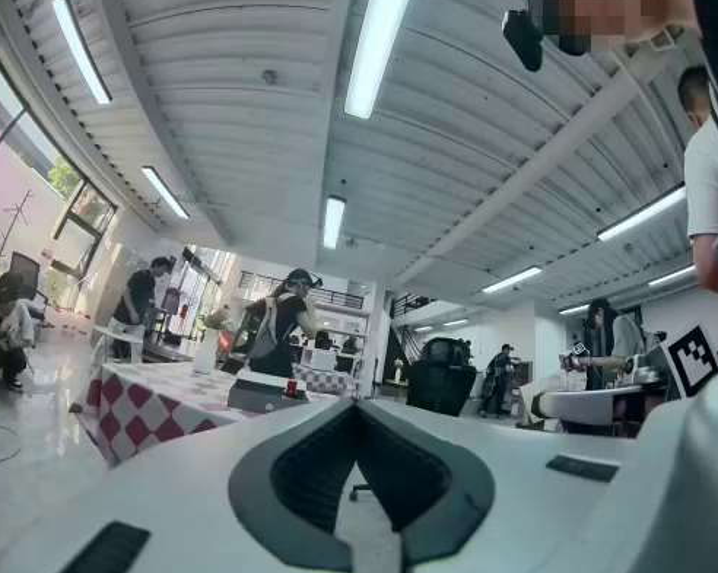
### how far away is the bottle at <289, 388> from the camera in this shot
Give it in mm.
Approx. 634 millimetres

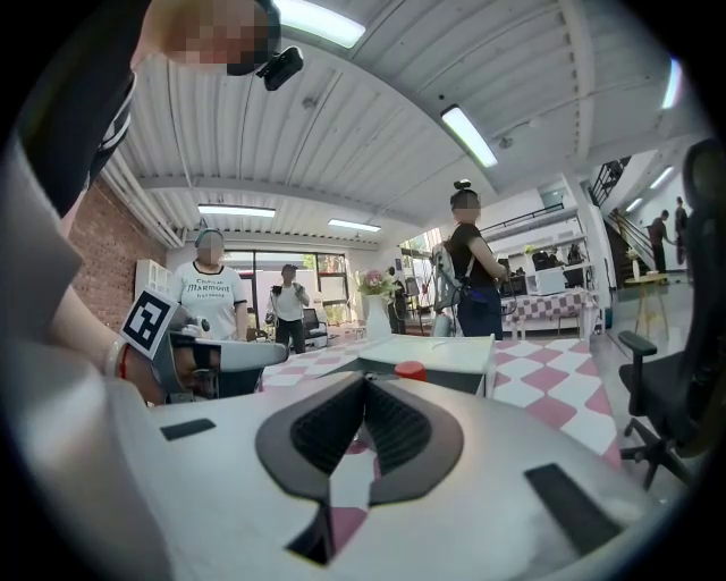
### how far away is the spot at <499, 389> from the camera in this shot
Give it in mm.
Approx. 222 millimetres

